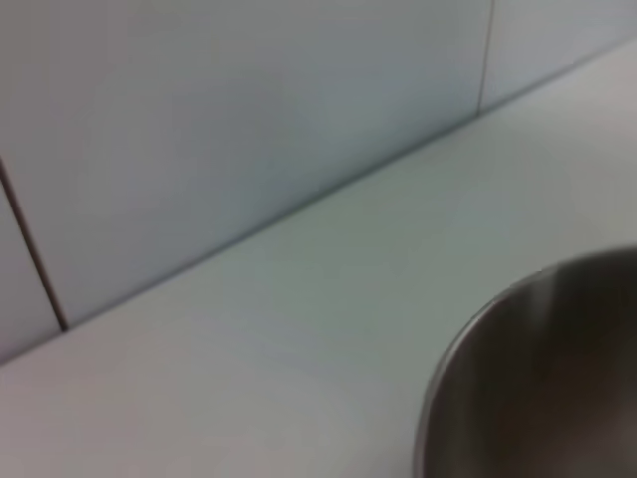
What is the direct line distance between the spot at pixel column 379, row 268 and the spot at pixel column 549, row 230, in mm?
~120mm
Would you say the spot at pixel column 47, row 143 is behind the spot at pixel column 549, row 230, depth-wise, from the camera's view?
nope
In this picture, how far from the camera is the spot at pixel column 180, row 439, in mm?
~284mm
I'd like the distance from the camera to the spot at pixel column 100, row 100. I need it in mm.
~311mm
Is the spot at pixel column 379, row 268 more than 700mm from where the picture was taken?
nope
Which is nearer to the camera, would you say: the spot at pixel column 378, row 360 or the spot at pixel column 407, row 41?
the spot at pixel column 378, row 360
